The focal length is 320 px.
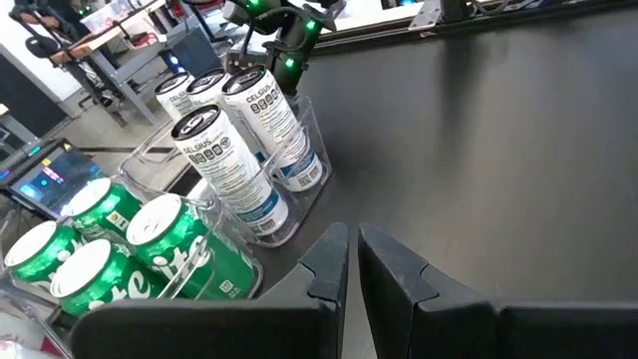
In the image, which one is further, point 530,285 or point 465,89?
point 465,89

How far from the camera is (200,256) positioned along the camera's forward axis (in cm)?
28.8

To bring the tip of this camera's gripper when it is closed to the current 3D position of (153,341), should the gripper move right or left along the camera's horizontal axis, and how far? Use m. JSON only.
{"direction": "left", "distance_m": 0.029}

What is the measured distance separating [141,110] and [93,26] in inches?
30.55

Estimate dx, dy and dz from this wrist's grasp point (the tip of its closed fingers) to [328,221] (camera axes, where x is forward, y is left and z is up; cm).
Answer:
(27.1, 0.3, -2.7)

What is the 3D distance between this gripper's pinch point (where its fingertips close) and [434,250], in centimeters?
22.6

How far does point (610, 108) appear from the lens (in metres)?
0.351

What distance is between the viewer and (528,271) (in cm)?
26.7

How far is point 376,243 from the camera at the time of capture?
0.283 ft

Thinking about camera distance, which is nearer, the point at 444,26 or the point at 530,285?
the point at 530,285

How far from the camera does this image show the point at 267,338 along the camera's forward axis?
35 millimetres

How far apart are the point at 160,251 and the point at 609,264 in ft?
1.183

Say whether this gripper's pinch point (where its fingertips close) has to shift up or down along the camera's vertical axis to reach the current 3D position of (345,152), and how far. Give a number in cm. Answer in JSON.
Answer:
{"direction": "up", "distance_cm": 6.2}

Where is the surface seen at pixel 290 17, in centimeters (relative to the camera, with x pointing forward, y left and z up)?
(43.3, 4.3, 22.2)

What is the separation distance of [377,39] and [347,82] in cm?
14.6

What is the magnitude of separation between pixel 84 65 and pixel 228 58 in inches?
141.05

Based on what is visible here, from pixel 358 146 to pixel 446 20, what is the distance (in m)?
0.326

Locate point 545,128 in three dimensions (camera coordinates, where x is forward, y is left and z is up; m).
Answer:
(0.364, -0.254, 0.062)

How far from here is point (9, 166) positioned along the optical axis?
211.4 centimetres

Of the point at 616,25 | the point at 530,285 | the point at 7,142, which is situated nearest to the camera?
the point at 530,285

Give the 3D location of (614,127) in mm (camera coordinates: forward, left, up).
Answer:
(333, -305, 58)

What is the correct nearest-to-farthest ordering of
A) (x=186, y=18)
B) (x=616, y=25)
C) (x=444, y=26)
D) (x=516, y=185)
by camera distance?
(x=516, y=185)
(x=616, y=25)
(x=444, y=26)
(x=186, y=18)

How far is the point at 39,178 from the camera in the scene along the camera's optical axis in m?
2.111

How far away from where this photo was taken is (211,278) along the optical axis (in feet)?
0.994

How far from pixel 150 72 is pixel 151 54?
35.2 cm

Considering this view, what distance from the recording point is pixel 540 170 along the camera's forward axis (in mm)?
328

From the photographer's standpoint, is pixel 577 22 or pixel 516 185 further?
pixel 577 22
